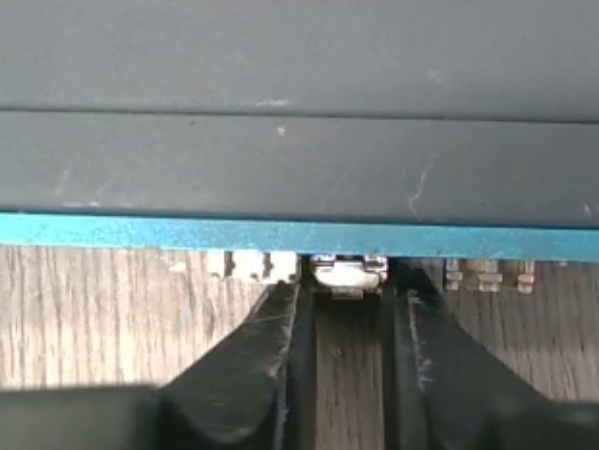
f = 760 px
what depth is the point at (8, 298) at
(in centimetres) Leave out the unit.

16.1

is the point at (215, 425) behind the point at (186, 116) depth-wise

Nope

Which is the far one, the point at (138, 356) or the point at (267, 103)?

point at (138, 356)

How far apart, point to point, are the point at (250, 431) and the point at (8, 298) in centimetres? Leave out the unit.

10.6

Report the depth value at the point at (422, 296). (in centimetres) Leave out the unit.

12.4

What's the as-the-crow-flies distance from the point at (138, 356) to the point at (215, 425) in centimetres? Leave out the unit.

8.6

